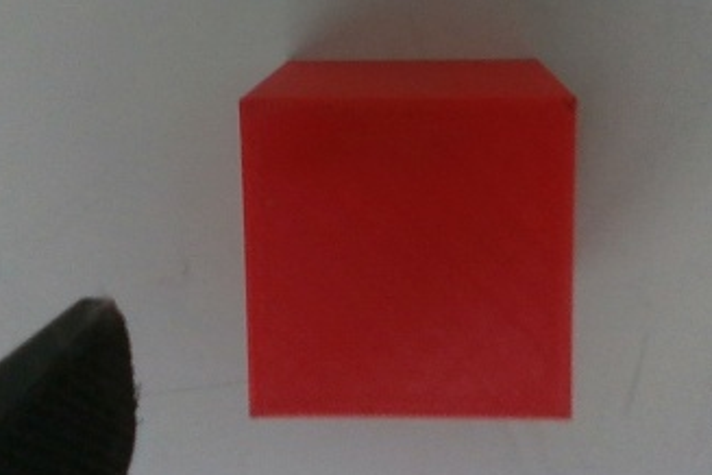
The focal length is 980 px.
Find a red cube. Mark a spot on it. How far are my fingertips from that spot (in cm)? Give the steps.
Where the fingertips would meet: at (432, 371), depth ~ 11.9 cm
Red cube: at (410, 238), depth ~ 14.8 cm
Forward = object depth - fingertip depth = 14.8 - 11.9 = 2.9 cm
Right of the fingertips ~ -0.2 cm
Down from the fingertips ~ -1.2 cm
Straight-line distance = sqrt(forward**2 + right**2 + down**2) = sqrt(2.9**2 + (-0.2)**2 + (-1.2)**2) = 3.1 cm
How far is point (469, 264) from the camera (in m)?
0.15
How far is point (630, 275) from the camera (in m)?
0.20
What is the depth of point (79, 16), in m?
0.19
